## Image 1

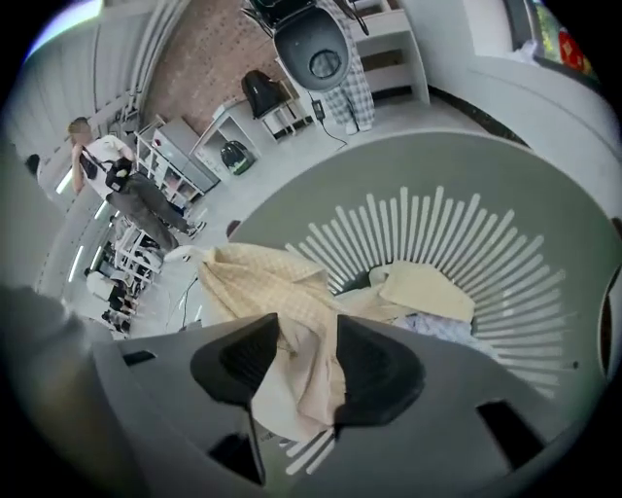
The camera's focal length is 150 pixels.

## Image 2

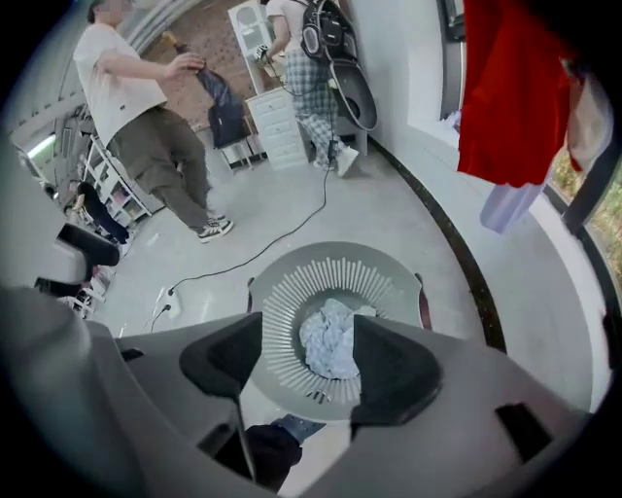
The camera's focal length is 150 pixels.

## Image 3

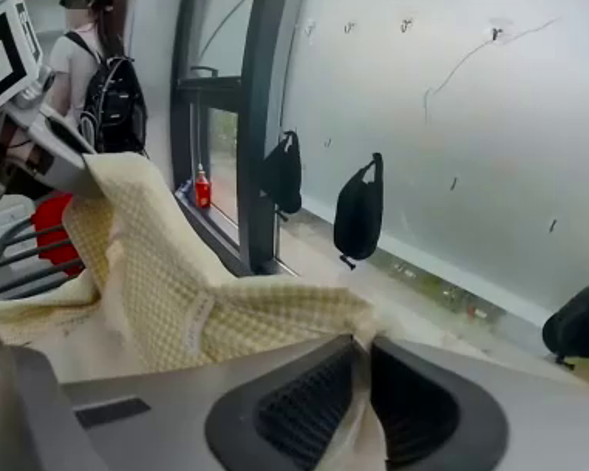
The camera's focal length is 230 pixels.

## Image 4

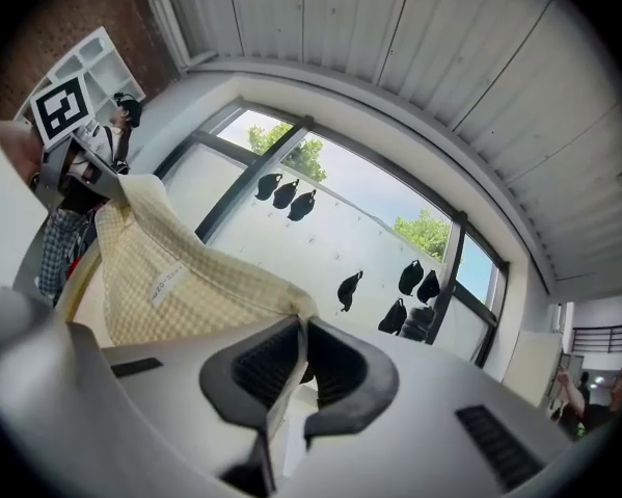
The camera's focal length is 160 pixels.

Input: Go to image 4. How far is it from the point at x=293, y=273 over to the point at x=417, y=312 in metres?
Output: Best guess: 0.720 metres.
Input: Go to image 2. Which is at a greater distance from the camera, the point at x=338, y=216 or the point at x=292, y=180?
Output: I think the point at x=292, y=180.
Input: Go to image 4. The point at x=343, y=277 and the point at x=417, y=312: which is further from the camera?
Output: the point at x=343, y=277
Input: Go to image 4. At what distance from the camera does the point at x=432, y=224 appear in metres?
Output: Approximately 1.146 metres.
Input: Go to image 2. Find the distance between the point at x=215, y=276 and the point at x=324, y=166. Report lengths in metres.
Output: They're about 1.192 metres apart.
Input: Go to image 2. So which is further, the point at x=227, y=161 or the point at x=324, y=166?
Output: The point at x=227, y=161, I'd say.
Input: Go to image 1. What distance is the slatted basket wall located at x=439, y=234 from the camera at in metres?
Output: About 0.161 metres.
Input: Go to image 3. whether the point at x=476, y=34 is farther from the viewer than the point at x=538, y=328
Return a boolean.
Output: false
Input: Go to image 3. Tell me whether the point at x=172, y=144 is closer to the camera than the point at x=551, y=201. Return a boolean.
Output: false
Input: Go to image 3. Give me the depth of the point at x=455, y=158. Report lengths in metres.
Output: The point at x=455, y=158 sits about 0.368 metres away.
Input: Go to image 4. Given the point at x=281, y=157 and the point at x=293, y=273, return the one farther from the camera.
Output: The point at x=281, y=157 is more distant.
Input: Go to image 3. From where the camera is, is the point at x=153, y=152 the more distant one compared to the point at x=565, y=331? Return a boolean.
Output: true
